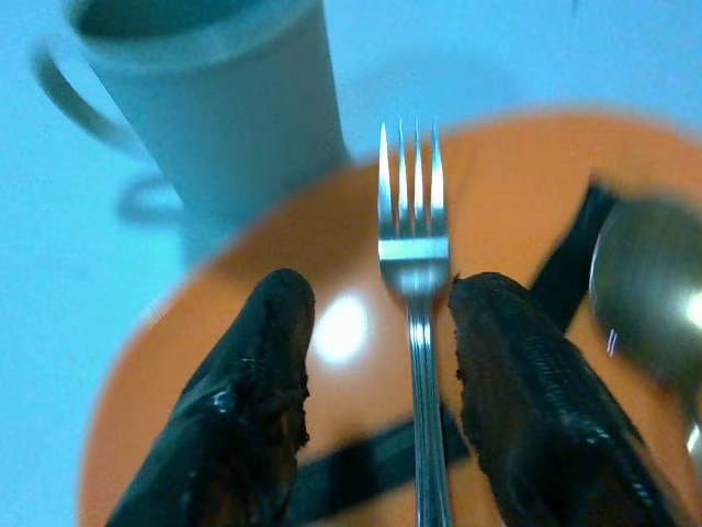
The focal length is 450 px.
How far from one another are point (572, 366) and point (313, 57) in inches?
4.87

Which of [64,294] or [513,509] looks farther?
[64,294]

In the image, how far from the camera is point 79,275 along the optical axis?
17.3cm

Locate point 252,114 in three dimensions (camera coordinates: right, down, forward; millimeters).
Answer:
(-31, -46, 140)

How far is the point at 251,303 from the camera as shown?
0.084 m

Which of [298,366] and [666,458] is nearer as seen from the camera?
[298,366]

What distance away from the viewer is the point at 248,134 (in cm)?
14.6

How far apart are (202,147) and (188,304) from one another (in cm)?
5.2

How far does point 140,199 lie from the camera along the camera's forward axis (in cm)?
18.9

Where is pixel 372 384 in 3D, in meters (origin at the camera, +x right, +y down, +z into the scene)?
(0.007, 0.037, 0.131)

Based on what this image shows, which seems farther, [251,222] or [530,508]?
[251,222]

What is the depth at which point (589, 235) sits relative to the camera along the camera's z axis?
0.146 metres

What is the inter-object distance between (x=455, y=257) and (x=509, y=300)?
7.7 cm

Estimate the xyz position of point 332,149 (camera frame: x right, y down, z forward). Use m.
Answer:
(-0.007, -0.044, 0.179)

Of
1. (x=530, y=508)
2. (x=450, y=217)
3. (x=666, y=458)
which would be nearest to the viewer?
(x=530, y=508)

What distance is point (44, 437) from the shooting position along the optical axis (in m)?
0.135

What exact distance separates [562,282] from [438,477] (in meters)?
0.071

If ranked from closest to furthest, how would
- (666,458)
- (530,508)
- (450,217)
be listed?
(530,508) → (666,458) → (450,217)

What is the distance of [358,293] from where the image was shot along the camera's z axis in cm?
14.9

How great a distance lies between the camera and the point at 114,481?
117 millimetres

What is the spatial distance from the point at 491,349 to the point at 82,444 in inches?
4.85

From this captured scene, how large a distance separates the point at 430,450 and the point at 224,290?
0.268ft

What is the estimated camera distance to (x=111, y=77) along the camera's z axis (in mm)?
129
